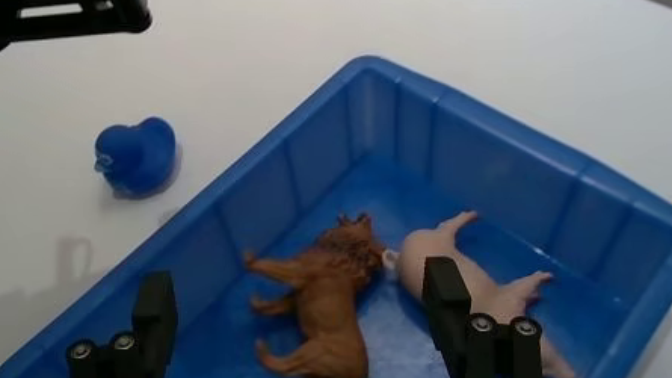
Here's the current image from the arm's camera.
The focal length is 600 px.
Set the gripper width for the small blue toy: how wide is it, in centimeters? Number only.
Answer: 4.8
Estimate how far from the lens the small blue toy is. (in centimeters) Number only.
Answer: 35.1
